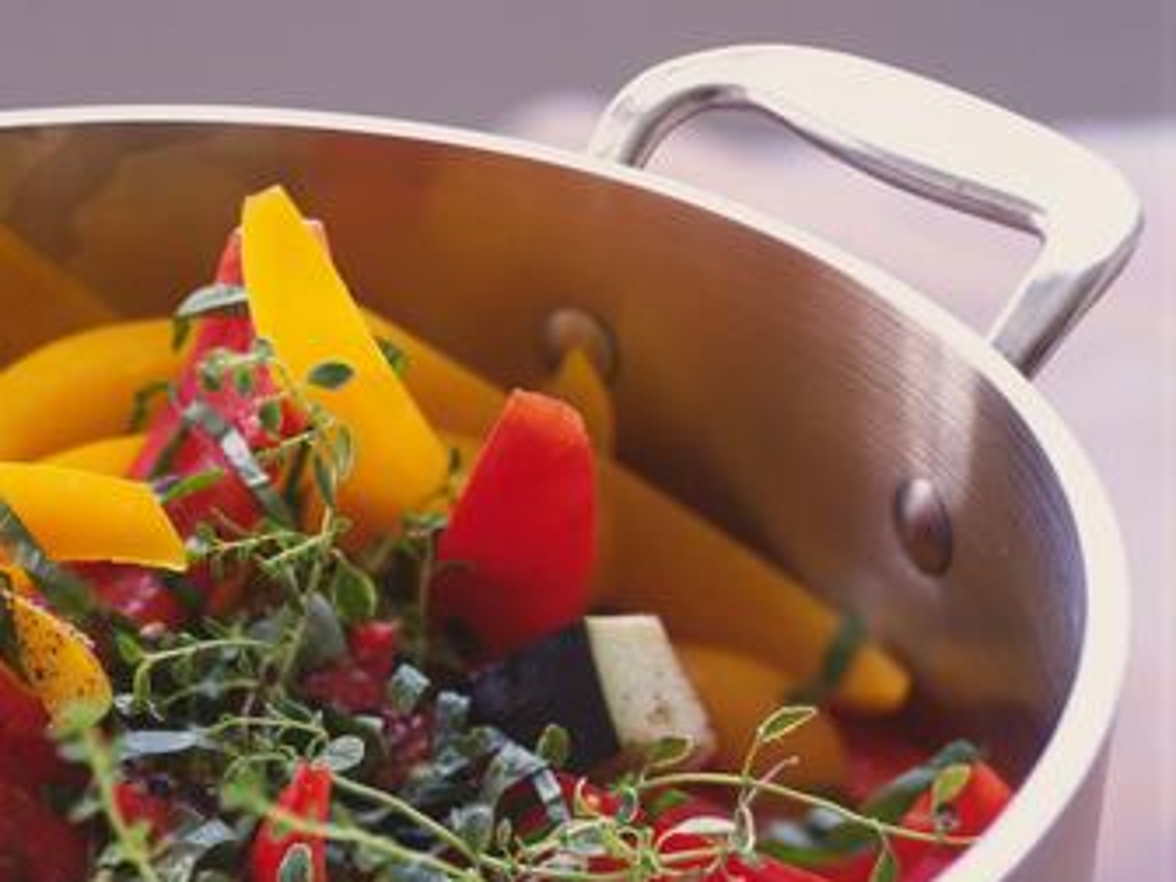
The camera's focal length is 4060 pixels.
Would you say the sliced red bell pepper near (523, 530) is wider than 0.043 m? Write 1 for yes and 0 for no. 0
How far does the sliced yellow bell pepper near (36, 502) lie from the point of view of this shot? 0.500 m
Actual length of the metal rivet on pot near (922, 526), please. 0.012 m
